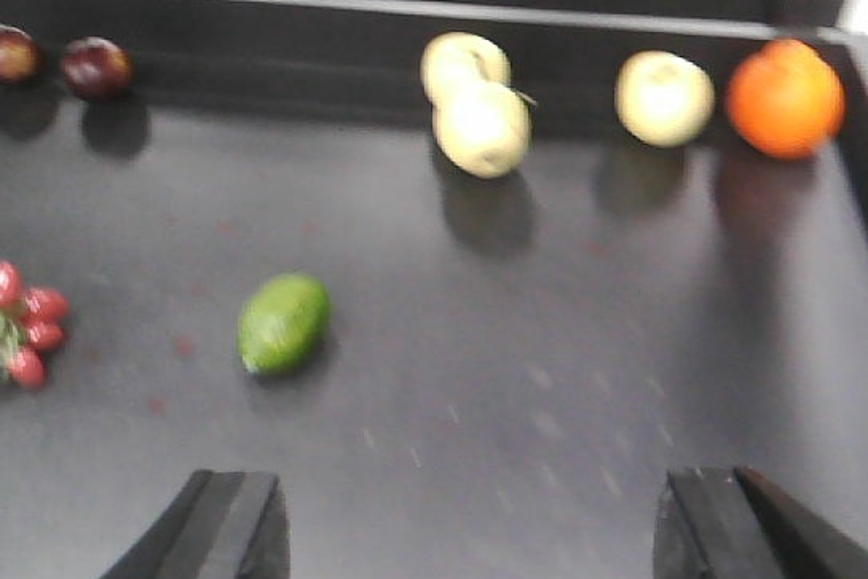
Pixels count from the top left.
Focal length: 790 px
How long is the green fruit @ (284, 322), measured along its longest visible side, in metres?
0.082 metres

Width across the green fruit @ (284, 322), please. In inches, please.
2.3 inches

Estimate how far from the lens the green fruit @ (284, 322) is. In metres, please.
0.549 metres

